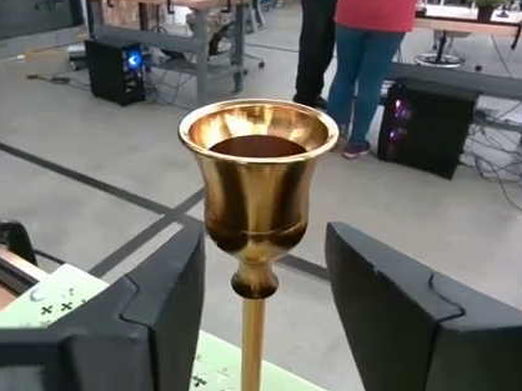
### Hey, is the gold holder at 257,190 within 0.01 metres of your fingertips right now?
Nope.

